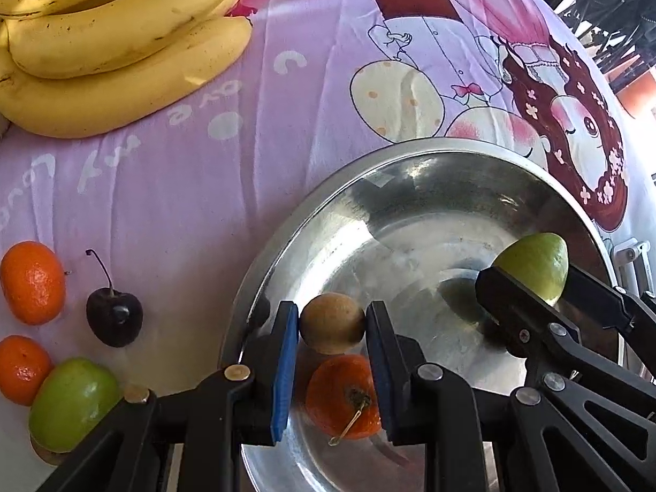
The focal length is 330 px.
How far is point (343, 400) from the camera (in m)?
0.112
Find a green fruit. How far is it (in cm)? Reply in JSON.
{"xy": [536, 259], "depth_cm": 12.7}
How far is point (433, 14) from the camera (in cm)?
21.8
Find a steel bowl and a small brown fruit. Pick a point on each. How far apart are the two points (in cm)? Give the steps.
Steel bowl: at (403, 228), depth ≈ 16.3 cm
Small brown fruit: at (331, 319), depth ≈ 11.3 cm
Offset across the image ≈ 4.9 cm
Depth offset = 16.3 - 11.3 = 5.0 cm
Straight-line distance = √(offset across the image² + depth offset²) = √(4.9² + 5.0²) = 7.0 cm
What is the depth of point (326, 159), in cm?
16.1
